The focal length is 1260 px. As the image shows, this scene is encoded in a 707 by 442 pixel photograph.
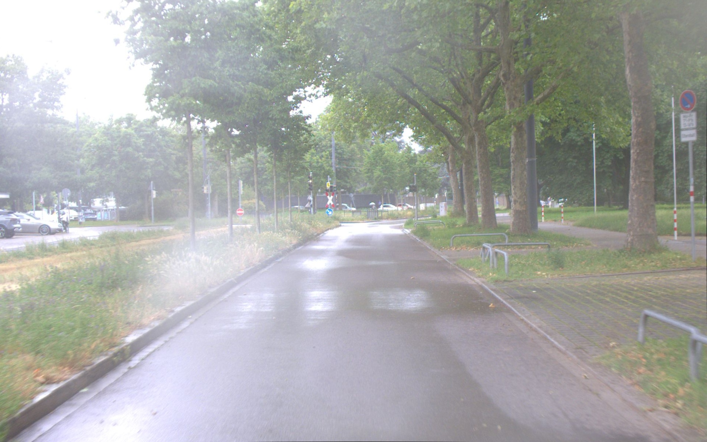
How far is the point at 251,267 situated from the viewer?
24.7 m

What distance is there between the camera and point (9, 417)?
7968 millimetres

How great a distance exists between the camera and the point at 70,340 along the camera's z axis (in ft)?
34.0

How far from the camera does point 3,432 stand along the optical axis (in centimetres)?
724

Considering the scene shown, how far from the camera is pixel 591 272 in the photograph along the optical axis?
23410mm

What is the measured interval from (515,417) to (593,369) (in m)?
2.53

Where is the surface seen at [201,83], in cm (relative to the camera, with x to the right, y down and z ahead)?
(-280, -248, 2353)

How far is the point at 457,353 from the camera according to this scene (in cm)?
1245

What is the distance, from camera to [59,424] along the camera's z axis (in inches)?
345

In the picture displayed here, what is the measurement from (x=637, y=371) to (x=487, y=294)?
858cm

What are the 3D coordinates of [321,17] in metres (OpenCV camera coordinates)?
(-0.78, -5.24, 33.42)

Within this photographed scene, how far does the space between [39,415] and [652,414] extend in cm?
426

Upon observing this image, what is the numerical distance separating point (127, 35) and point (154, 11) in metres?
0.72

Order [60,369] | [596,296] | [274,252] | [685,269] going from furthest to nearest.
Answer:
[274,252] → [685,269] → [596,296] → [60,369]

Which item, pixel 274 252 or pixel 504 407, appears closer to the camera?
pixel 504 407

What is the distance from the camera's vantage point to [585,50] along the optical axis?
3004cm

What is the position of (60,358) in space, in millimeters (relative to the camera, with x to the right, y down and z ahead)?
(-2385, 1162, 10367)

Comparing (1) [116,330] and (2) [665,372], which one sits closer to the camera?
(2) [665,372]

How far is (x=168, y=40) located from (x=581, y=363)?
13.2 m

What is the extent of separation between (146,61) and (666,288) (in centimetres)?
1089

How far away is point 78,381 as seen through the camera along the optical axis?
31.9 ft

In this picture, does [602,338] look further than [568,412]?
Yes

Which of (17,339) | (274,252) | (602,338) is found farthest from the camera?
(274,252)
